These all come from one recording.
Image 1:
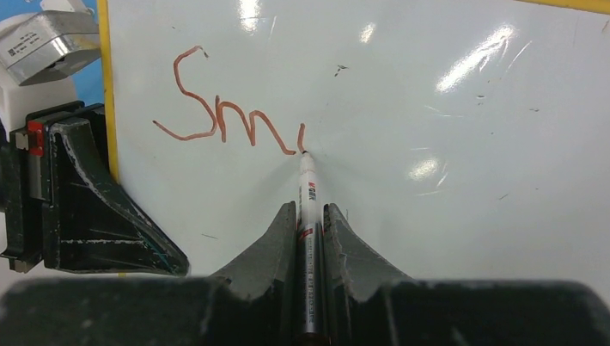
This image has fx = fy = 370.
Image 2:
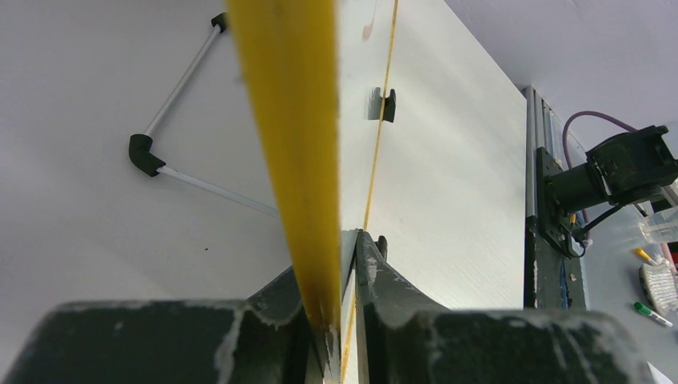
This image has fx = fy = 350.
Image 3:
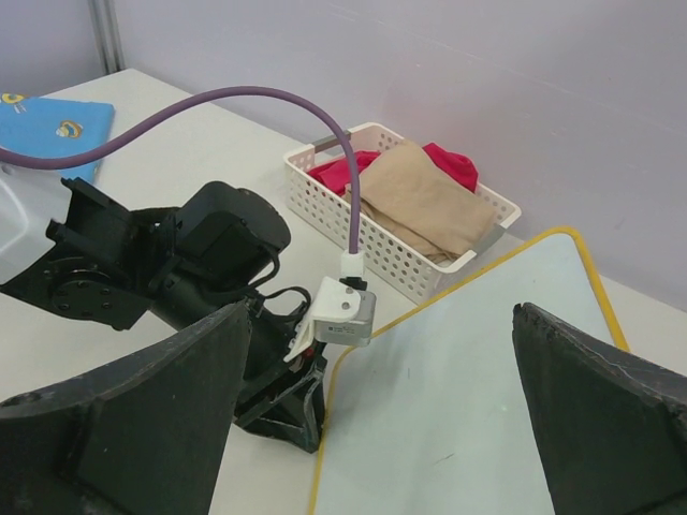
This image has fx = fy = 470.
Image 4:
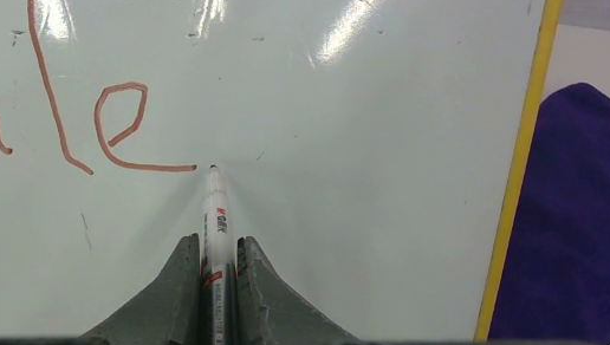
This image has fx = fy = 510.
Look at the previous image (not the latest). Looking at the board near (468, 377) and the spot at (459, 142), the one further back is the spot at (459, 142).
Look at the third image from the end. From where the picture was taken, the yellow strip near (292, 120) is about 5.0 centimeters away.
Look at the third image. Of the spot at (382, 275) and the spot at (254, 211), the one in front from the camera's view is the spot at (254, 211).
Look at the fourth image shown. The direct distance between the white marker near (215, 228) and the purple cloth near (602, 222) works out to 34.4 centimeters.
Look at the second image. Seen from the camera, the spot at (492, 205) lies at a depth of 41.6 centimeters.
